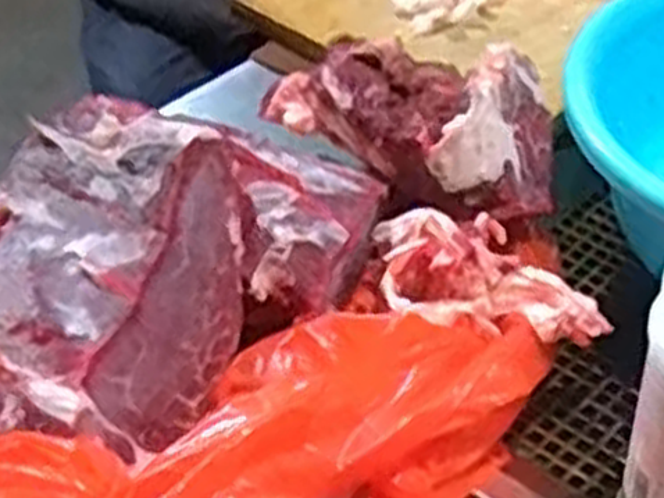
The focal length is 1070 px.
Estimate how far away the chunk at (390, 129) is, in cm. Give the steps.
Edge pixels: (261, 115), (551, 127)
True span ~ 16.0 cm
Apparent span = sqrt((551 - 261)**2 + (127 - 115)**2) = 290 px
Depth = focal length * true span / apparent span = 1070 * 16.0 / 290 = 59.0 cm
